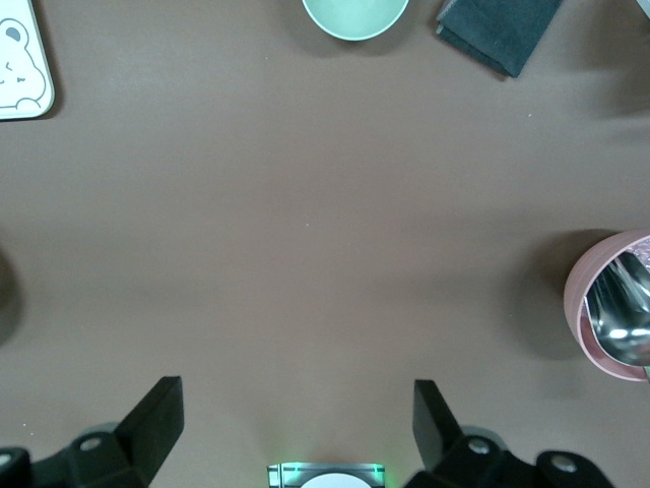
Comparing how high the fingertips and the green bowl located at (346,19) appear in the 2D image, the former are lower.
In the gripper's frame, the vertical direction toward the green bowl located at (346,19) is up.
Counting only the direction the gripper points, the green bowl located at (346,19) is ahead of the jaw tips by 0.32 m.
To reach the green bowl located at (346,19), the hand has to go right.
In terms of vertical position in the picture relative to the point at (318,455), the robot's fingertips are further up.
